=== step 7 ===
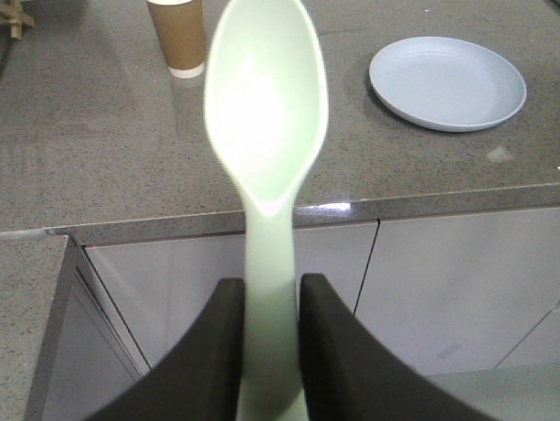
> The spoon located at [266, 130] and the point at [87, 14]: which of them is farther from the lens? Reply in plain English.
In terms of distance to the camera, between the spoon located at [266, 130] and the point at [87, 14] the larger belongs to the point at [87, 14].
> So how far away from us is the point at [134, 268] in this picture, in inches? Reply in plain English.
The range from the camera to the point at [134, 268] is 24.7 inches.
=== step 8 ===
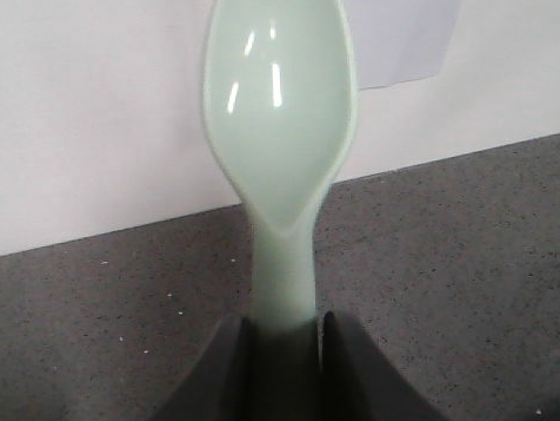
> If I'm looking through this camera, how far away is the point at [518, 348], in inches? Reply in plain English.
The point at [518, 348] has a depth from the camera of 18.5 inches.
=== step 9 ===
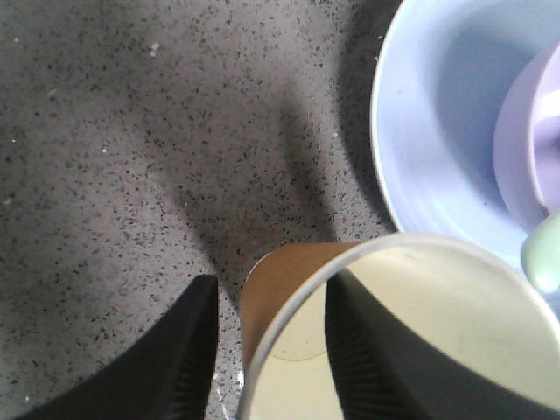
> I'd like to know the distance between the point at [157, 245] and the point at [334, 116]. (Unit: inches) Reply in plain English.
A string stretched from the point at [157, 245] to the point at [334, 116] would measure 4.6 inches.
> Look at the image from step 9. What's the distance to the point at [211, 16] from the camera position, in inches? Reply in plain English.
The distance between the lens and the point at [211, 16] is 9.0 inches.
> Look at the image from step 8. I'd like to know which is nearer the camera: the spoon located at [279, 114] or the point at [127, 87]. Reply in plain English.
Between the spoon located at [279, 114] and the point at [127, 87], the one that comes first in depth is the spoon located at [279, 114].
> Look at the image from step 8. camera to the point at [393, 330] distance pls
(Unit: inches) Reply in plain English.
The distance from the camera to the point at [393, 330] is 19.0 inches.
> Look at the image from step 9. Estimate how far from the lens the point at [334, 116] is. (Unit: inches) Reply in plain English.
The point at [334, 116] appears at a camera distance of 9.2 inches.
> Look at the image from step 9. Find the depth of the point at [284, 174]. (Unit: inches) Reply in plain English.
The distance from the camera to the point at [284, 174] is 9.0 inches.
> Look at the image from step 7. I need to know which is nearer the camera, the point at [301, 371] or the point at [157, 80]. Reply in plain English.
From the camera's viewpoint, the closer of the point at [301, 371] and the point at [157, 80] is the point at [301, 371].
